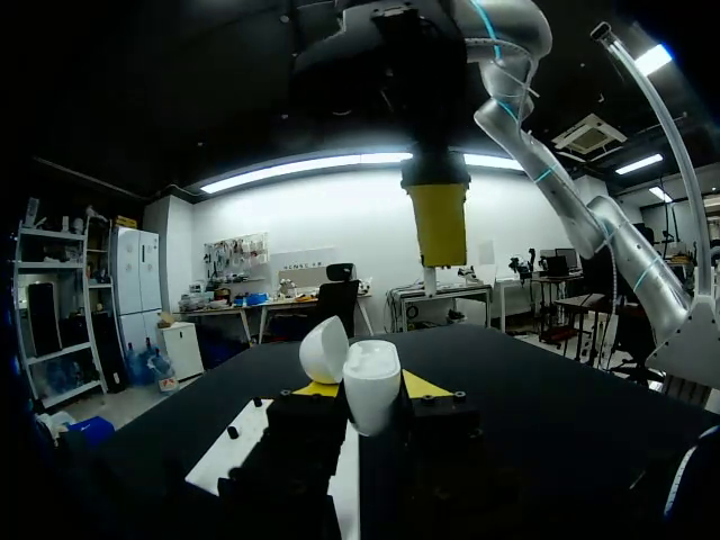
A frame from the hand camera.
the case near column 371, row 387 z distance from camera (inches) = 3.2
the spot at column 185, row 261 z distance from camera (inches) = 110.8
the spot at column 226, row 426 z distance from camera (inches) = 8.5
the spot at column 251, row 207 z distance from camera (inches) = 119.9
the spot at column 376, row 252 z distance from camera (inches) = 120.1
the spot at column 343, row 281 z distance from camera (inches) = 82.2
